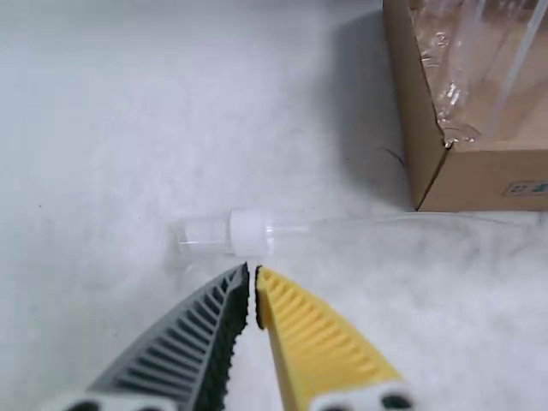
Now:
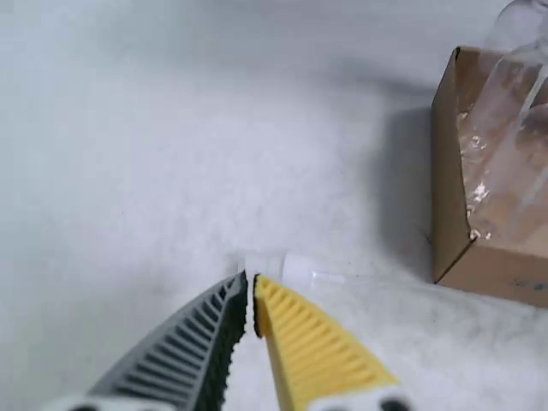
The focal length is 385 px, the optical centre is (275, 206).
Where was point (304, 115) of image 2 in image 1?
[236, 49]
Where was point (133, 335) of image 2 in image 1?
[71, 344]
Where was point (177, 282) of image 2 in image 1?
[115, 272]
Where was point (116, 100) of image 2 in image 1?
[16, 78]
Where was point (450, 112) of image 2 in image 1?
[400, 4]
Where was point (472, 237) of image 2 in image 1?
[447, 145]
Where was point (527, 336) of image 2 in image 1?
[534, 247]
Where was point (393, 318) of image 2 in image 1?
[374, 259]
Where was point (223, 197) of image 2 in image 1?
[155, 163]
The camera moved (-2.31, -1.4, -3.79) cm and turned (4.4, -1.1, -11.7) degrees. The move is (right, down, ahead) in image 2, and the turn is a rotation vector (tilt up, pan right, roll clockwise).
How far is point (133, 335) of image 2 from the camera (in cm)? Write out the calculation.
In image 1: (71, 344)
Lens distortion: small
With the camera's turn undone = (71, 344) rotated by (-4.4, 1.1, 11.7) degrees = (48, 332)
Disparity in x = 48 - 133 = -85 px
Pixels from centre = 48 - 275 = -227 px
Depth = (focal length * move right - pixels from centre * move ahead) / disparity = (385 * (-2.31) - (-227) * (-3.79)) / (-85) = (-889.35 - 860.33) / (-85) = -1749.68 / (-85) = 20.6 cm
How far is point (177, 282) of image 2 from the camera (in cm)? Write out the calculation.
In image 1: (115, 272)
Lens distortion: small
With the camera's turn undone = (115, 272) rotated by (-4.4, 1.1, 11.7) degrees = (108, 269)
Disparity in x = 108 - 177 = -69 px
Pixels from centre = 108 - 275 = -167 px
Depth = (focal length * move right - pixels from centre * move ahead) / disparity = (385 * (-2.31) - (-167) * (-3.79)) / (-69) = (-889.35 - 632.93) / (-69) = -1522.28 / (-69) = 22.1 cm
